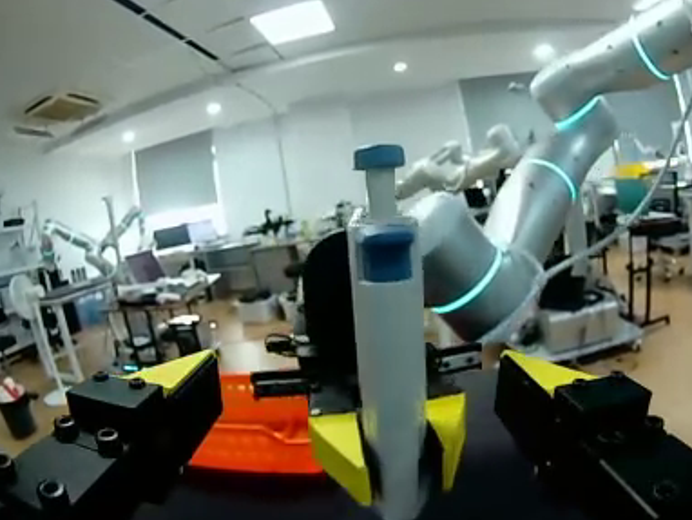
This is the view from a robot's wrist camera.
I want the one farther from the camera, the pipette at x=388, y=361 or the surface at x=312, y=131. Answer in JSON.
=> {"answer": "surface at x=312, y=131"}
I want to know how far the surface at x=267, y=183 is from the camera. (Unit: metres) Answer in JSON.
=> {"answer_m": 5.242}
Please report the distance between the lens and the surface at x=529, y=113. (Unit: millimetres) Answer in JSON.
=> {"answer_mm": 4761}
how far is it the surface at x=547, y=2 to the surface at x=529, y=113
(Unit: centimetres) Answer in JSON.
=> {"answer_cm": 234.0}
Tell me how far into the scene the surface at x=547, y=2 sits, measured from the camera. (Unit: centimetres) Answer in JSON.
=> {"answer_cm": 256.9}
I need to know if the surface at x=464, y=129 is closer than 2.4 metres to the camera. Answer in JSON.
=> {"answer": false}
